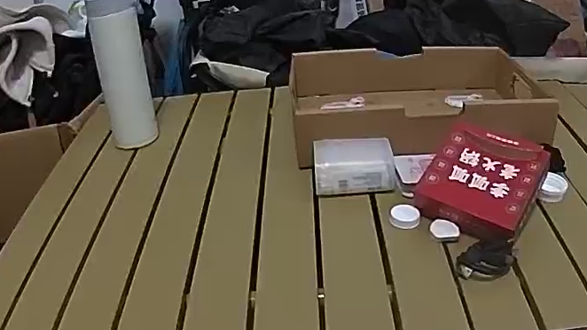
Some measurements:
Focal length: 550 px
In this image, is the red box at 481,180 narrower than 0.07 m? no
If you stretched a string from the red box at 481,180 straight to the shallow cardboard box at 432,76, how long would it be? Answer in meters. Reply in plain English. My estimate is 0.317 m.
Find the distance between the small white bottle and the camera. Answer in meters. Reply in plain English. Estimated at 0.573 m.
